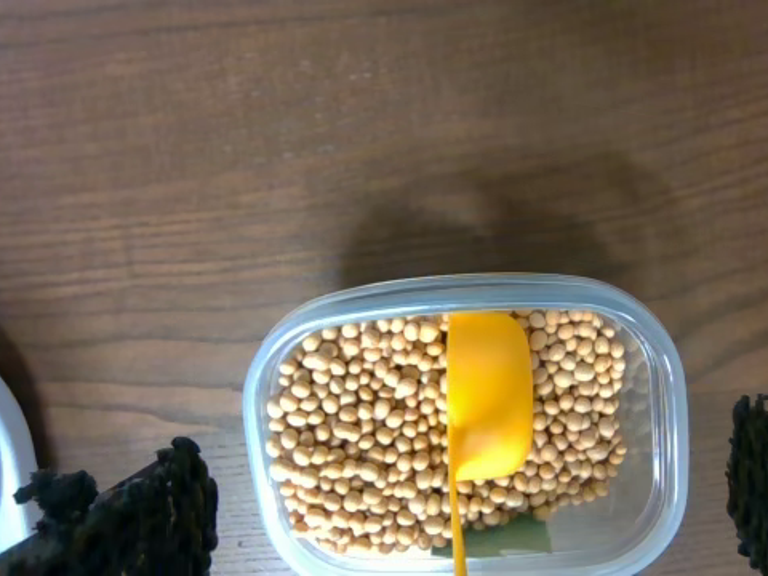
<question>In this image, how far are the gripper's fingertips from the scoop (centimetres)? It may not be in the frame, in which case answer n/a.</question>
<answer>10cm</answer>
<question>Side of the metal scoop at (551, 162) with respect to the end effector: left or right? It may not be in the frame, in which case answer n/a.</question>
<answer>n/a</answer>
